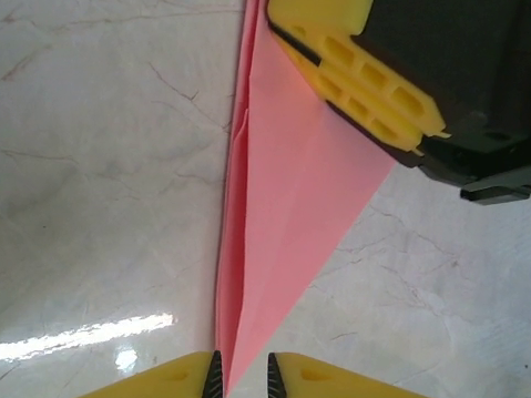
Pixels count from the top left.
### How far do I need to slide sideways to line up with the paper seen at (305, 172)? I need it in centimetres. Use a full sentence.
For the fingers to line up with the paper seen at (305, 172), the hand should shift 2.4 centimetres to the right.

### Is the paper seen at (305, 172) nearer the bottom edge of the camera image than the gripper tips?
No.

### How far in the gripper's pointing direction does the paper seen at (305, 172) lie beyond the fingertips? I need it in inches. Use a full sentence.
Along where the gripper points, the separation between its tips and the paper seen at (305, 172) is 3.3 inches.

